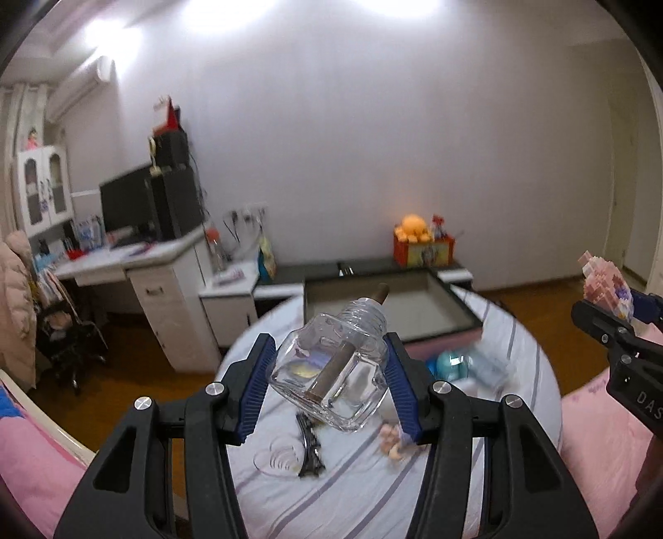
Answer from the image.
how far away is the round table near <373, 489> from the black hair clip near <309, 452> ~8.5 centimeters
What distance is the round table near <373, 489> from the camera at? Looks like 19.0 centimeters.
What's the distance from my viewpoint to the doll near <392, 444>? 22.8 centimeters or so.
